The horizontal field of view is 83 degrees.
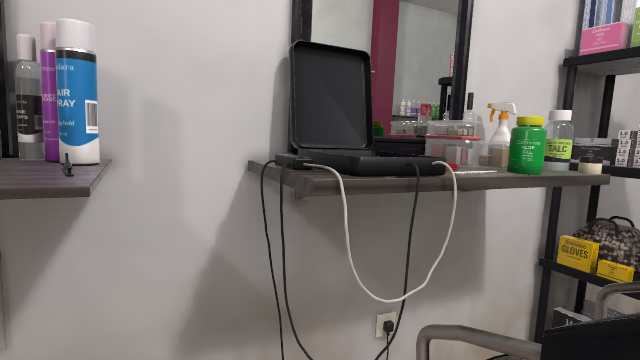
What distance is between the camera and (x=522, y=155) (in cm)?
94.7

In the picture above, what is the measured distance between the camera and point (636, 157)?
52.96 inches

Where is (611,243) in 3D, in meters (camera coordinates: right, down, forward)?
(1.170, 0.255, 1.461)

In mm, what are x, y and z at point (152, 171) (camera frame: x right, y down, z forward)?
(-420, -21, 913)

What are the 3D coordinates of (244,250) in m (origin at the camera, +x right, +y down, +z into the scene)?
(-0.217, 0.203, 1.048)

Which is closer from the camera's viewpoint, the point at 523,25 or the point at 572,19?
the point at 523,25

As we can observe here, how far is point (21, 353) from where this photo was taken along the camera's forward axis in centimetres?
83.9

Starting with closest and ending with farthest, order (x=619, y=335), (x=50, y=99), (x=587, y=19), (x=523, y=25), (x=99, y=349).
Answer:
(x=619, y=335) → (x=50, y=99) → (x=99, y=349) → (x=523, y=25) → (x=587, y=19)

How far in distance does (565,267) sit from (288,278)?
4.020 ft

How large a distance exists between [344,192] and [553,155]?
0.80 metres

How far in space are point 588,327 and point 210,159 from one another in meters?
0.85

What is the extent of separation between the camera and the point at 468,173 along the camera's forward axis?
0.87 metres

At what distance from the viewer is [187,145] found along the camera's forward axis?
37.09 inches

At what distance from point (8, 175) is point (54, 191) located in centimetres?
14.9

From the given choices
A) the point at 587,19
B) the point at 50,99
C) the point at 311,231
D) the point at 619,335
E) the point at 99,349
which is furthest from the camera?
the point at 587,19

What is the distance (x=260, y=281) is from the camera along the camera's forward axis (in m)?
1.08

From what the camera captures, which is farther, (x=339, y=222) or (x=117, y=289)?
(x=339, y=222)

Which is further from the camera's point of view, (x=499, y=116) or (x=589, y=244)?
(x=589, y=244)

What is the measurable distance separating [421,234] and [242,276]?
2.202 ft

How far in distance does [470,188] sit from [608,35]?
3.748ft

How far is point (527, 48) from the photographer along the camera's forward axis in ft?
4.83

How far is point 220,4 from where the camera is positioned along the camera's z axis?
36.77 inches

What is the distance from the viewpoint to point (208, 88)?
94.7 cm
